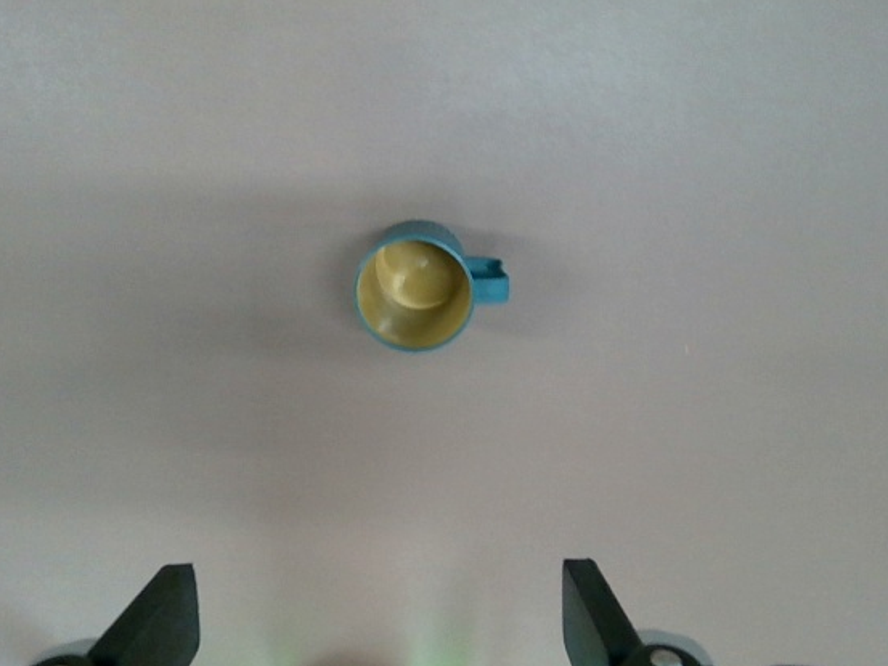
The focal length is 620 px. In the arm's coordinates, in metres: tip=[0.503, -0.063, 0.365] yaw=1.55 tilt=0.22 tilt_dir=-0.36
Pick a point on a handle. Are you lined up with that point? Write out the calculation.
Handle: at (490, 278)
Going straight down, the gripper lands at: (437, 278)
Offset right in the picture ~ 0.041 m
Offset up in the picture ~ 0.011 m
Picture right, in the arm's axes = (cos(yaw), sin(yaw)) = (cos(1.55), sin(1.55)) = (0.021, 1.000)
Picture up, in the arm's axes = (-sin(yaw), cos(yaw)) = (-1.000, 0.021)
Move = offset right * picture right + offset up * picture up = 0.041 * (0.021, 1.000) + 0.011 * (-1.000, 0.021) = (-0.010, 0.041) m
Goal = tip + move = (0.503, -0.063) + (-0.010, 0.041) = (0.493, -0.022) m
Length of the move = sqrt((-0.010)**2 + 0.041**2) = 0.042 m
Lined up (within 0.02 m)? 0.042 >= 0.02, so no
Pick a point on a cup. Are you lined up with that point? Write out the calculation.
Cup: at (419, 288)
Going straight down, the gripper lands at: (437, 278)
Offset right in the picture ~ -0.014 m
Offset up in the picture ~ -0.008 m
Picture right, in the arm's axes = (cos(yaw), sin(yaw)) = (cos(1.55), sin(1.55)) = (0.021, 1.000)
Picture up, in the arm's axes = (-sin(yaw), cos(yaw)) = (-1.000, 0.021)
Move = offset right * picture right + offset up * picture up = -0.014 * (0.021, 1.000) + (-0.008) * (-1.000, 0.021) = (0.008, -0.014) m
Goal = tip + move = (0.503, -0.063) + (0.008, -0.014) = (0.511, -0.077) m
Length of the move = sqrt(0.008**2 + (-0.014)**2) = 0.016 m
Lined up (within 0.02 m)? 0.016 < 0.02, so yes
